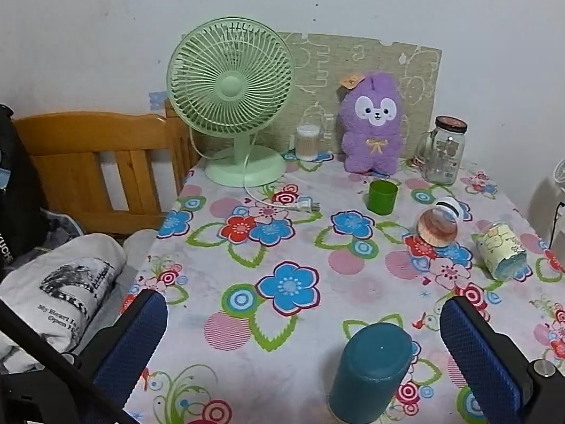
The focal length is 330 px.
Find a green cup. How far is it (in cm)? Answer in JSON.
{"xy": [382, 191], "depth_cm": 59.7}
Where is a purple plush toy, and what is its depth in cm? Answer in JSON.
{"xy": [371, 111], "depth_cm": 67.1}
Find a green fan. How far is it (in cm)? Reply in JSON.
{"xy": [231, 72], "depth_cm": 48.9}
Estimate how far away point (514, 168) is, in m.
0.83
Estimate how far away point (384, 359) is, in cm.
22.6
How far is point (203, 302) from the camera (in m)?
0.40
